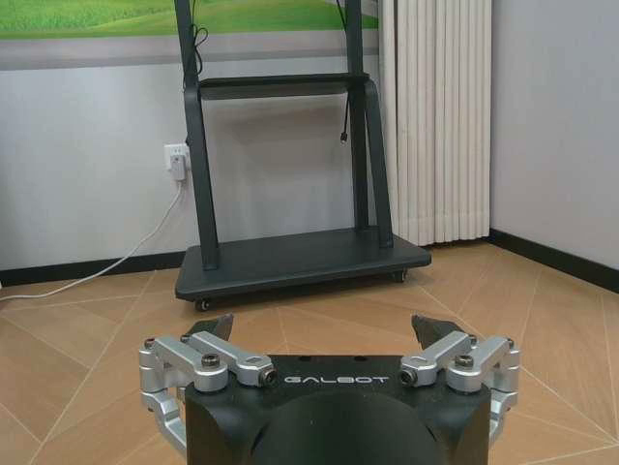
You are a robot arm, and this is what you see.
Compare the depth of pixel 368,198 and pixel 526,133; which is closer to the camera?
Pixel 526,133.
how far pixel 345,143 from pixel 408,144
0.23 meters.
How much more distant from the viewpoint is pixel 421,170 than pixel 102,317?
0.28 meters.
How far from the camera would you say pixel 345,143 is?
1.37 meters.
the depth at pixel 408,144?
1.26 meters.
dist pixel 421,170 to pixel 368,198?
0.22 meters.
